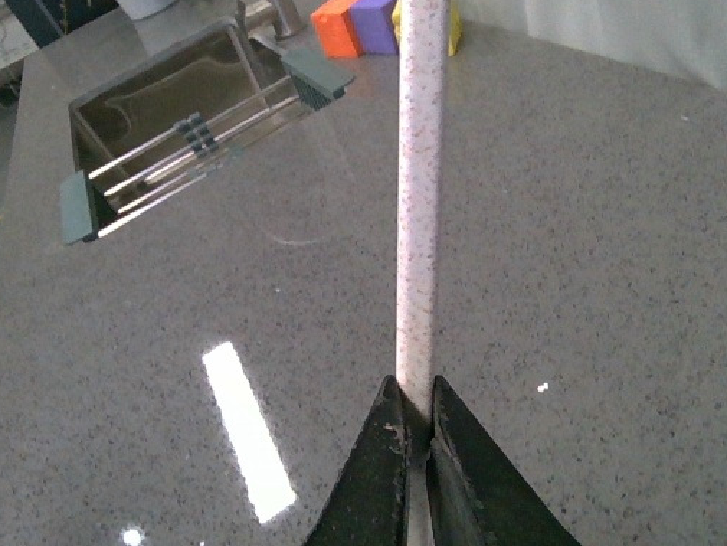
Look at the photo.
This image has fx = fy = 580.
1. Estimate depth: pixel <156, 262>. Answer in centimetres. Tell me briefly.
Roughly 55.4 centimetres.
2. Is it pixel <245, 267> or pixel <219, 26> that's closer to the camera? Tell me briefly.
That's pixel <245, 267>.
3. How far into the scene is pixel <124, 383>, counting from the camera in centimetres? Tell me briefly.
Estimated at 43.8 centimetres.
4. Which would the camera see as farther away: pixel <446, 264> or pixel <390, 428>? Tell me briefly.
Pixel <446, 264>.
